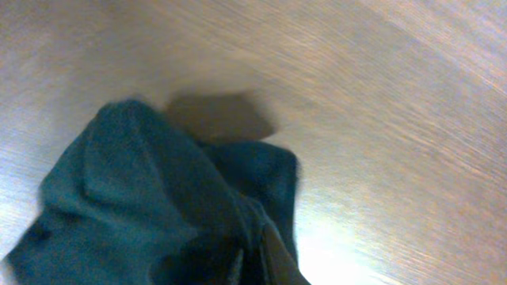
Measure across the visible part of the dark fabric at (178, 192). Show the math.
Real size ~ 20.0 cm
Edges: (41, 192), (294, 192)
Size in the image = 294 - 41 = 253 px
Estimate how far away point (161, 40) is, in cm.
20.7
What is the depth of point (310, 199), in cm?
24.5
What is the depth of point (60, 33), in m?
0.19
